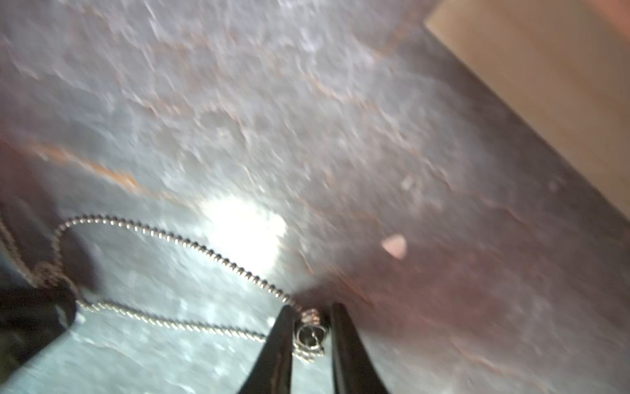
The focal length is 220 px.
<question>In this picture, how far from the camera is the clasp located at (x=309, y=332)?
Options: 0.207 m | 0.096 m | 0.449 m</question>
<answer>0.096 m</answer>
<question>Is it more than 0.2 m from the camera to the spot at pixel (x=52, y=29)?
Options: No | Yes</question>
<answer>No</answer>
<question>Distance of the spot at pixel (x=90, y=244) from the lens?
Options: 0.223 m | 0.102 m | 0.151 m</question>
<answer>0.102 m</answer>
